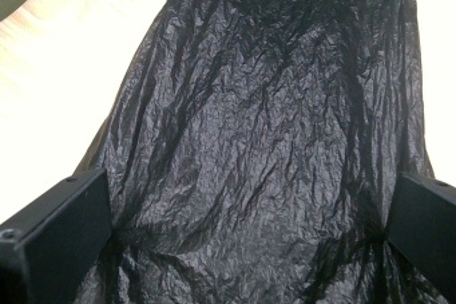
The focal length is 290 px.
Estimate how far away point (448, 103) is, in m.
0.121
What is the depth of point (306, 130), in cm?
9.8
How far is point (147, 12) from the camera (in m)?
0.149
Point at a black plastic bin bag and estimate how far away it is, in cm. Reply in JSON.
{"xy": [260, 139], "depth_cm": 9.8}
